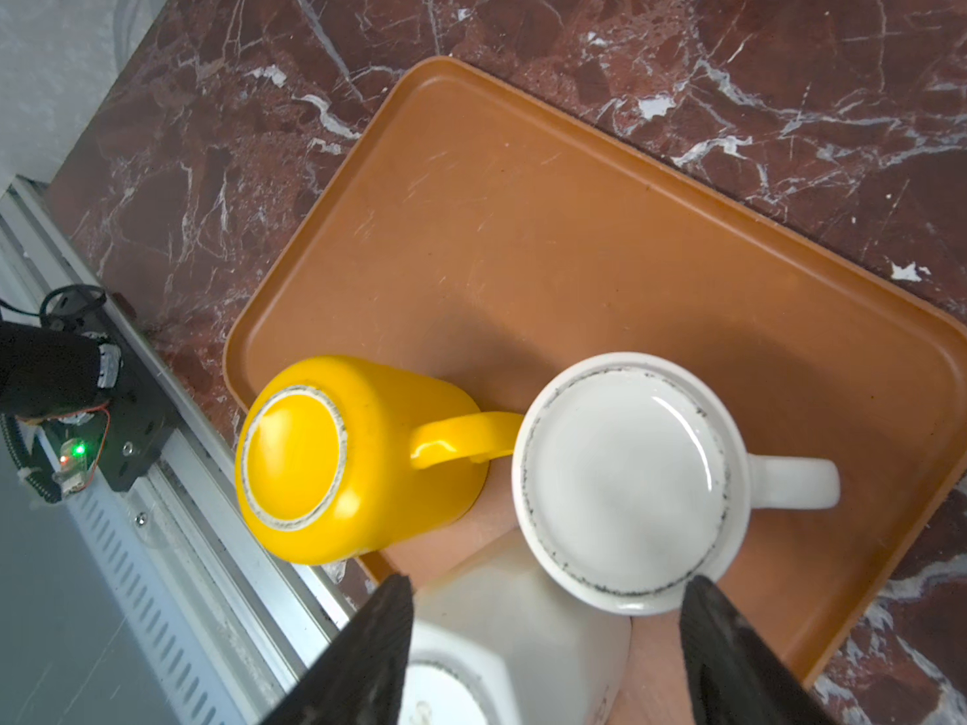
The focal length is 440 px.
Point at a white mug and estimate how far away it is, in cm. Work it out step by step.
Pixel: (641, 484)
Endpoints: (589, 603), (718, 399)
Size in pixels = sqrt((718 - 589)^2 + (603 - 399)^2) = 241 px
Physical size: about 7.7 cm
Distance from the camera = focal length * physical size / size in pixels = 440 * 7.7 / 241 = 14.1 cm
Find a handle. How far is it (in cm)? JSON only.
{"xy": [789, 481], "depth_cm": 14.7}
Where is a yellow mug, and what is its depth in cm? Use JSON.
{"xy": [366, 446], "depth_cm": 16.8}
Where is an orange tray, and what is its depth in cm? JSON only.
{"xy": [497, 247], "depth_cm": 27.8}
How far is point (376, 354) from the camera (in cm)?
29.1
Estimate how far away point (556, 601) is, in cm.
15.6
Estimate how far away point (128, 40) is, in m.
0.512
